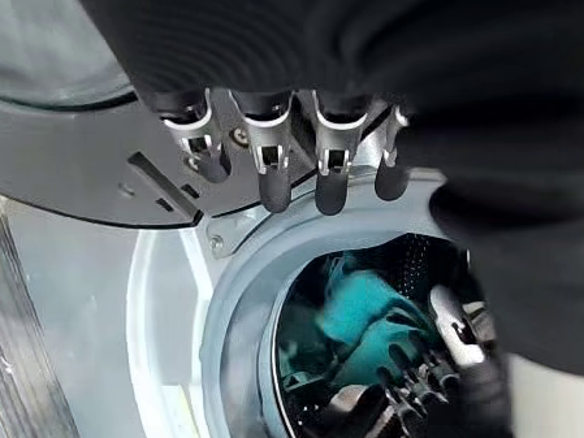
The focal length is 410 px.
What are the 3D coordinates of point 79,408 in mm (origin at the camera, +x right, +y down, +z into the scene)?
(-239, 215, 452)

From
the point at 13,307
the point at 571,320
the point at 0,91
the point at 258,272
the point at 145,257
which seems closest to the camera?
the point at 571,320

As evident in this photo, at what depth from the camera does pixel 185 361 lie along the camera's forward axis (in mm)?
348

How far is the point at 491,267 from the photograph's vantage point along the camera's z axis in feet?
0.215

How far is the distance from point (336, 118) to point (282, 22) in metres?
0.064

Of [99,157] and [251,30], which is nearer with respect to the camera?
[251,30]

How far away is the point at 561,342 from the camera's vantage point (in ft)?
0.209

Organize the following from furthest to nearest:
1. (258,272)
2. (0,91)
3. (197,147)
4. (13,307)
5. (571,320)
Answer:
(13,307), (258,272), (0,91), (197,147), (571,320)

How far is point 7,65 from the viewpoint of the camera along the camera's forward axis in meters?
0.208

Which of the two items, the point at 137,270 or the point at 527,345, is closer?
the point at 527,345

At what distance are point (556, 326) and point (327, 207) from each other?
0.418ft

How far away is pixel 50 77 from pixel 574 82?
222 millimetres

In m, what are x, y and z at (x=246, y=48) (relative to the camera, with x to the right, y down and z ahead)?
(-0.008, -0.029, 0.074)

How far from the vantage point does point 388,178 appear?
161mm

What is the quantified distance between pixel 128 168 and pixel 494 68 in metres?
0.216

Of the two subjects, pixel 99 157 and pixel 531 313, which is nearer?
pixel 531 313

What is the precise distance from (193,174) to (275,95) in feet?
0.380

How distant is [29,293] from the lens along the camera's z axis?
0.483 metres

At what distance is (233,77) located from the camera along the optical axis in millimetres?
82

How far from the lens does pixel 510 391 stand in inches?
3.16

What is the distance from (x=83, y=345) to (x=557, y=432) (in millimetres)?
452

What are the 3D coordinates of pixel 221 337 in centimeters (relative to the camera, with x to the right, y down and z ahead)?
(-5.5, 9.3, 31.3)

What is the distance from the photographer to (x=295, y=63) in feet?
0.245
